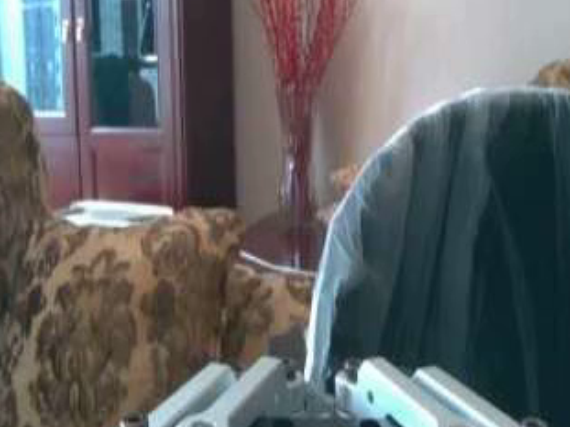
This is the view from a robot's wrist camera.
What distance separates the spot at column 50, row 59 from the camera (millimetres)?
2362 mm
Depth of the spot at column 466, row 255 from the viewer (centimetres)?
23.9 cm
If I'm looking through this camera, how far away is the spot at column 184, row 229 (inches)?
38.5 in
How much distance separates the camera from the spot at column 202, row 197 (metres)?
2.282 m
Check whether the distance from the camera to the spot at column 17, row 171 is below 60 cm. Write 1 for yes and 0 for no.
0
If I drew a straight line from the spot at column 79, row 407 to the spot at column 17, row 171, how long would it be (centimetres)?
42.4 cm
